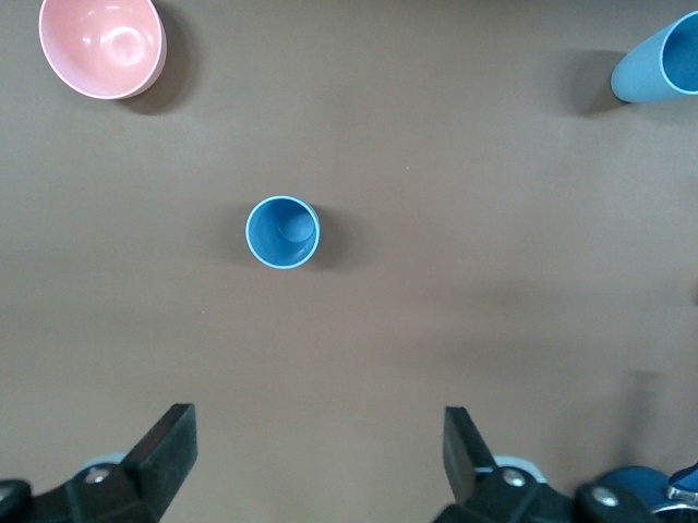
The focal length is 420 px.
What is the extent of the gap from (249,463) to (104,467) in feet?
1.904

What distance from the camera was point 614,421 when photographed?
0.608 m

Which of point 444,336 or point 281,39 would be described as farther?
point 444,336

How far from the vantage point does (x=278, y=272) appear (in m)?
0.570

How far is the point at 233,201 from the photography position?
552 millimetres

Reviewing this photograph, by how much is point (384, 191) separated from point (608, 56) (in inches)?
12.56

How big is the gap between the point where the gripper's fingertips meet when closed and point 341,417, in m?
0.477

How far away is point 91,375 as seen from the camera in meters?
0.602

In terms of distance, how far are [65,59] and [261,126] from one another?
23.0 centimetres

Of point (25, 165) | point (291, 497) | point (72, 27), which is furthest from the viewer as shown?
point (291, 497)

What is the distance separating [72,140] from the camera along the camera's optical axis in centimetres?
53.9

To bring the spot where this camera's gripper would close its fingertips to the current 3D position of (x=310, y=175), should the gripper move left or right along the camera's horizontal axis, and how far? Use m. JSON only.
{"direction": "left", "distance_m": 0.043}

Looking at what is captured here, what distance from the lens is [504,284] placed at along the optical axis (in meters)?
0.570

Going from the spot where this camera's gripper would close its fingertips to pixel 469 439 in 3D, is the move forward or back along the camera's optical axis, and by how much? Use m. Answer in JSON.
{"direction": "back", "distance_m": 0.041}

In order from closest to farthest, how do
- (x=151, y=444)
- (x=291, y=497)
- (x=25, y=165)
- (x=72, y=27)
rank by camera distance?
(x=151, y=444) → (x=72, y=27) → (x=25, y=165) → (x=291, y=497)

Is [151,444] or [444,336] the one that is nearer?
[151,444]

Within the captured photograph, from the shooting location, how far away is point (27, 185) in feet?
1.806

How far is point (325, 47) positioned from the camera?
1.689 feet

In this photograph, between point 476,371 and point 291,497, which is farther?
point 291,497

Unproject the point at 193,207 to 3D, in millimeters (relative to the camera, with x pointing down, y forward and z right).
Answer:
(-73, 554, -208)

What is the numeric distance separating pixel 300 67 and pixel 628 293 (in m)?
0.528

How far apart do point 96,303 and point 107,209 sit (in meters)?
0.133

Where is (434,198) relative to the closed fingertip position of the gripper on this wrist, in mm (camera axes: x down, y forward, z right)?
(-144, 385, 118)

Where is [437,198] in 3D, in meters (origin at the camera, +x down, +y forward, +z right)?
(-0.084, 0.549, 0.112)

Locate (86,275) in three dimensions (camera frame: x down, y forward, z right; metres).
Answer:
(0.016, 0.573, -0.363)

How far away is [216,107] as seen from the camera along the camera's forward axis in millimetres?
530

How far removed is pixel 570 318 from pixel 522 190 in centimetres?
19.2
